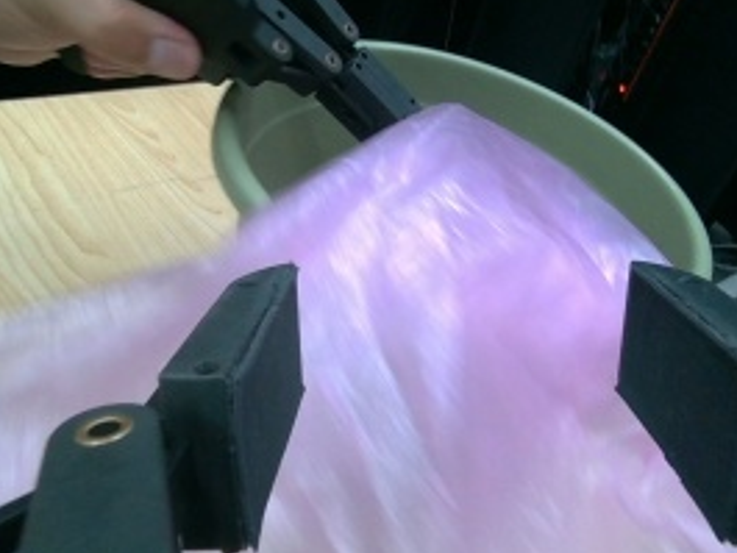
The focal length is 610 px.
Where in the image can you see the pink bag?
(446, 343)

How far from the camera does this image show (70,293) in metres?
0.41

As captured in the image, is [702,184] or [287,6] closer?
[287,6]

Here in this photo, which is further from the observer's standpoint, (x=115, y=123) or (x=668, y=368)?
(x=115, y=123)

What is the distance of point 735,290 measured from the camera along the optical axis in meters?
1.74

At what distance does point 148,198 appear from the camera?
19.49 inches

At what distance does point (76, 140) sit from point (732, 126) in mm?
1601

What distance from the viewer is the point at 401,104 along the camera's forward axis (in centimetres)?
23.3

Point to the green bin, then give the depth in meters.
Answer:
(599, 134), 0.319 meters

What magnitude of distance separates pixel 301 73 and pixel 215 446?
0.17 meters

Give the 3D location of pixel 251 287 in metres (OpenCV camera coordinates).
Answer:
(-0.018, 0.002, 0.095)

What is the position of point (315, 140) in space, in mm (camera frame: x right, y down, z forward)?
(-28, -74, 326)

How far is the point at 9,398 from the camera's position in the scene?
34.6 cm

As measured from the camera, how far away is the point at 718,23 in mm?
1609

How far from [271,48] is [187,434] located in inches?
6.15

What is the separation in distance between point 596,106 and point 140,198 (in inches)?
69.42

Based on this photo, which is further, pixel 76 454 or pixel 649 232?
pixel 649 232

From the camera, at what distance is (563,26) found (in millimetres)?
1527

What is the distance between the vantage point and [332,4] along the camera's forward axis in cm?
22.2
